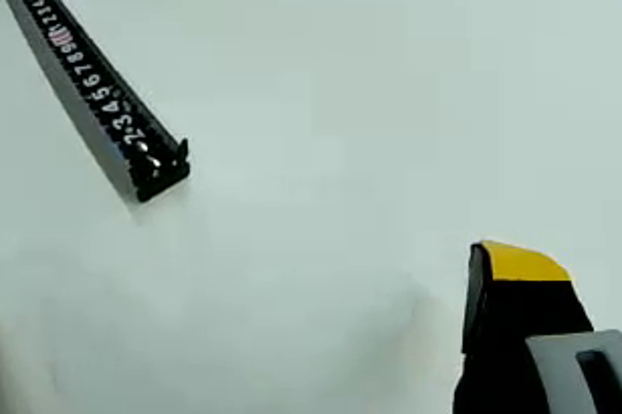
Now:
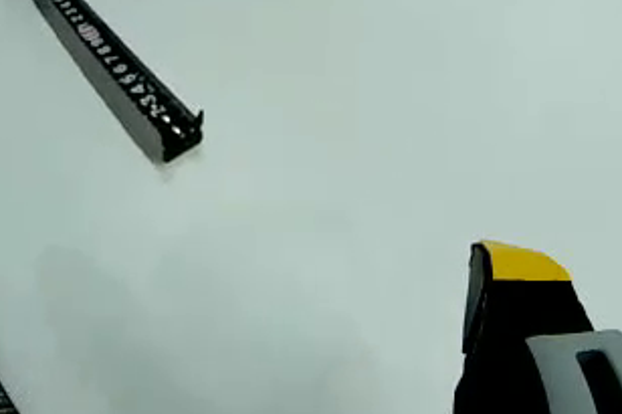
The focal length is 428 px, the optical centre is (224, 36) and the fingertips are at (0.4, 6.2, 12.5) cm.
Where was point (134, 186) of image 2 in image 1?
[107, 224]
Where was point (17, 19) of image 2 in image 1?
out of view
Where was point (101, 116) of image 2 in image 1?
[70, 139]
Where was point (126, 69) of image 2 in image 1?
[99, 81]
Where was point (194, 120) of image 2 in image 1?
[178, 149]
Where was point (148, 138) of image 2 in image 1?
[119, 172]
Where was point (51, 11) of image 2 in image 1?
[22, 11]
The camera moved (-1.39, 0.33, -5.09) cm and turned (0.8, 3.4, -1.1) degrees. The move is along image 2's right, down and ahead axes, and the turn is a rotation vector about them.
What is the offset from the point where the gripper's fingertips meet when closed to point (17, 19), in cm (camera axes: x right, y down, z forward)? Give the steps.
Same point in image 1: out of view, so can't triangulate
Estimated depth: about 28.5 cm
Right of the camera: about -15.0 cm
Down from the camera: about -1.2 cm
Offset = (right, down, depth) - fingertips = (-15.0, -1.2, 28.5) - (0.4, 6.2, 12.5) = (-15.4, -7.4, 16.0) cm
Would closing now pinch that exact spot? no
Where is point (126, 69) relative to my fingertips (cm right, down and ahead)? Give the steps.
Same point in image 1: (99, 81)
Lens distortion: small
Without the rotation = (99, 81) rotated by (-0.8, -3.4, 1.1) degrees = (70, 85)
Disparity in x = 70 - 126 = -56 px
Pixels from centre = 70 - 224 = -154 px
Depth = (focal length * move right - pixels from centre * move ahead) / disparity = (428 * (-1.39) - (-154) * (-5.09)) / (-56) = (-594.92 - 783.86) / (-56) = -1378.78 / (-56) = 24.6 cm
Right of the camera: about -5.8 cm
Down from the camera: about 2.0 cm
Offset = (right, down, depth) - fingertips = (-5.8, 2.0, 24.6) - (0.4, 6.2, 12.5) = (-6.2, -4.2, 12.1) cm
Would closing now pinch that exact spot? no
